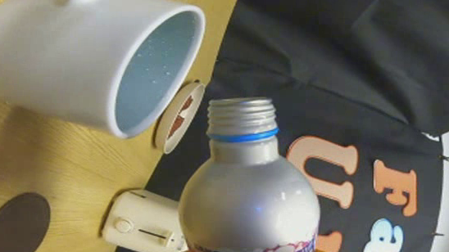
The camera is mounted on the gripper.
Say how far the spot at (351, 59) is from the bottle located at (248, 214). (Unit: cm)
80.1cm
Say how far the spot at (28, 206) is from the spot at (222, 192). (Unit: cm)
19.1cm
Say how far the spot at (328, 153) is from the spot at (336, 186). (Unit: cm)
12.2cm
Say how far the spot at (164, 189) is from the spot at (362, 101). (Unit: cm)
73.6cm
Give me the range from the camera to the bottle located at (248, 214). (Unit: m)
0.093m
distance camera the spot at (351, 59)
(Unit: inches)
29.2in
